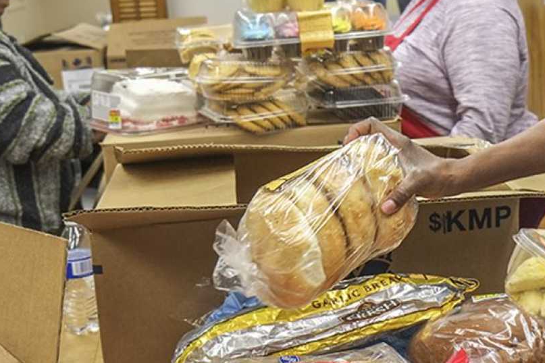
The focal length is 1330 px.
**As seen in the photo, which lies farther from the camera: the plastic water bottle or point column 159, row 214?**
The plastic water bottle.

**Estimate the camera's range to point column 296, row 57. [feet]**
7.4 feet.

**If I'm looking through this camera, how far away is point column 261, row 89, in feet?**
7.3 feet.

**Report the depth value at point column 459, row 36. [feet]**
8.2 feet.

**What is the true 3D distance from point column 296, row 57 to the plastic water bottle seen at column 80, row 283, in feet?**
1.8 feet.

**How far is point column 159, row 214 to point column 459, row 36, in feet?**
3.1 feet.

